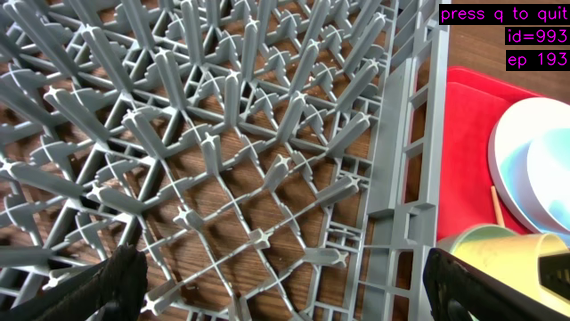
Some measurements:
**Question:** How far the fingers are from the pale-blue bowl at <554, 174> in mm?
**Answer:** 414 mm

